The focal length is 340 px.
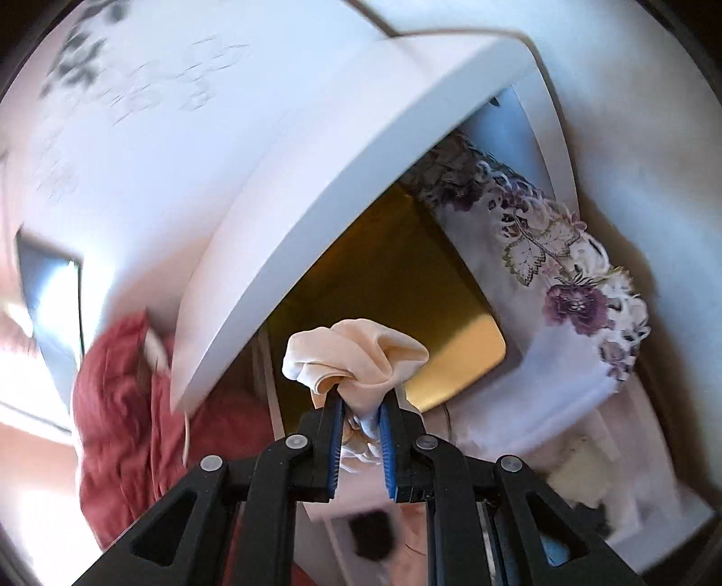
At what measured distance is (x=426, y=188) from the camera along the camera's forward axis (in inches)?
15.88

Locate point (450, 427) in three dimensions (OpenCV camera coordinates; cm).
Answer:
(7.9, 10.9, 28.7)

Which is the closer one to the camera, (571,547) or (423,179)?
(571,547)

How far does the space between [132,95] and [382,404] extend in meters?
0.355

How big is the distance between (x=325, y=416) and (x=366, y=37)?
0.332 metres

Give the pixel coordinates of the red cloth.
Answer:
[130,414]

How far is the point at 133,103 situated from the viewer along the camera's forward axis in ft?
0.670

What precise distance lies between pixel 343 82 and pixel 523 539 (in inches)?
13.31

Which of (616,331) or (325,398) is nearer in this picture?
(325,398)

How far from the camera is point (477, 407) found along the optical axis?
275mm

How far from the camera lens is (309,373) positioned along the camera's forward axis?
10.1 cm

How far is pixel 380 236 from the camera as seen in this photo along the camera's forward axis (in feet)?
1.475

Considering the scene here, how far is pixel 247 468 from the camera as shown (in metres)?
0.063

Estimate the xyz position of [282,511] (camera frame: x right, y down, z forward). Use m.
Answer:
(-0.015, 0.035, 0.048)

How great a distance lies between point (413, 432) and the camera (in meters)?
0.078

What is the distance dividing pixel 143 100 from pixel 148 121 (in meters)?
0.026

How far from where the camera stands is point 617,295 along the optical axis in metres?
0.207

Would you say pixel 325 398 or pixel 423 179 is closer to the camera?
pixel 325 398
